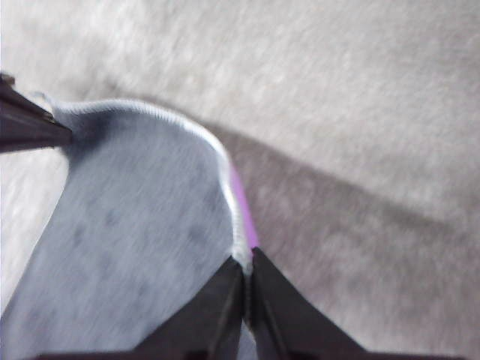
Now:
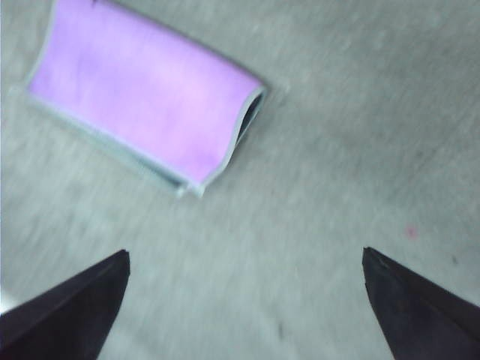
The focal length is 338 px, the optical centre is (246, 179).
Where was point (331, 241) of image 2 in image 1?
out of view
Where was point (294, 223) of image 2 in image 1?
out of view
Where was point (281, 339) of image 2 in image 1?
out of view
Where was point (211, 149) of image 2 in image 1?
out of view
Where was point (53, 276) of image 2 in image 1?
out of view
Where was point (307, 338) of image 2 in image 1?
out of view
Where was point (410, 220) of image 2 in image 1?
out of view
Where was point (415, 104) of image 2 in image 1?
out of view
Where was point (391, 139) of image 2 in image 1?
out of view
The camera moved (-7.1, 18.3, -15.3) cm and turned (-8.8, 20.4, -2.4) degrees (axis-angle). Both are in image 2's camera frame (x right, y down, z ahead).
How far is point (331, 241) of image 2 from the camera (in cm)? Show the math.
Same point in image 1: out of view, so can't triangulate
Depth ≈ 28.6 cm
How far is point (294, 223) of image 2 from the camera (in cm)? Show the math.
Same point in image 1: out of view, so can't triangulate
Depth ≈ 29.4 cm
